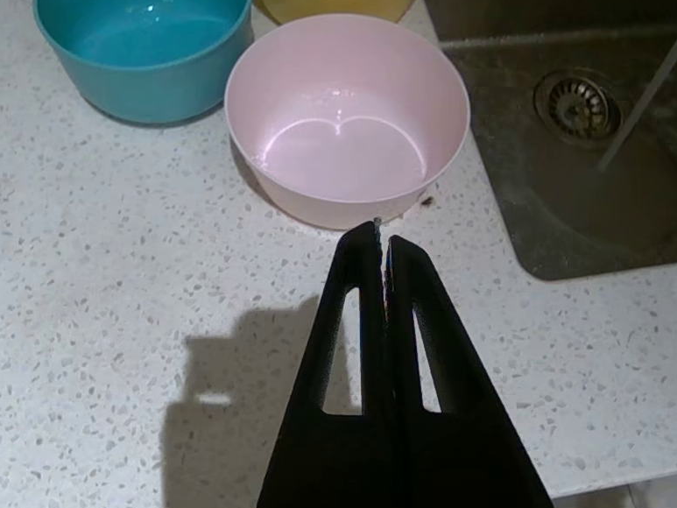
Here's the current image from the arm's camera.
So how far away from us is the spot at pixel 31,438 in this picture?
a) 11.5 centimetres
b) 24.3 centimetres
b) 24.3 centimetres
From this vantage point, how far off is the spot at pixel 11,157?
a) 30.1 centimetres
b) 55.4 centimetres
a) 30.1 centimetres
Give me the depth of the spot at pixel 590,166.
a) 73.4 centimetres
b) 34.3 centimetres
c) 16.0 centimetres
b) 34.3 centimetres
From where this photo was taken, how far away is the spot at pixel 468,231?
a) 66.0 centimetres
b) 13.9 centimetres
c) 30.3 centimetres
c) 30.3 centimetres
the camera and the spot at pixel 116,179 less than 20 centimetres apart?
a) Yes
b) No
b) No
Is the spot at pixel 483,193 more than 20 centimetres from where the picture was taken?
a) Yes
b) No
a) Yes
